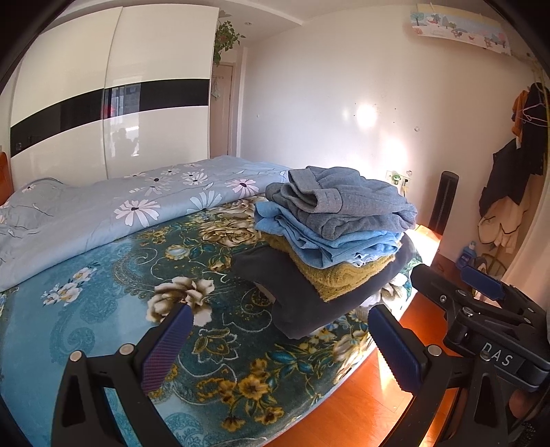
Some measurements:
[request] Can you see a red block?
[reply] nope
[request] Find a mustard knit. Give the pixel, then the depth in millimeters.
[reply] (344, 279), 298 millimetres
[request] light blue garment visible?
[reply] yep
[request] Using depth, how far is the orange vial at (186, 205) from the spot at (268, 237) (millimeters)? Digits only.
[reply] not in the image
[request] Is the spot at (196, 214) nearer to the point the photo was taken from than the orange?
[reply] no orange in view
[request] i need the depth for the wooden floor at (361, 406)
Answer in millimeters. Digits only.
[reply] 542
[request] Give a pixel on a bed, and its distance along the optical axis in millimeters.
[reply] (103, 309), 335 millimetres
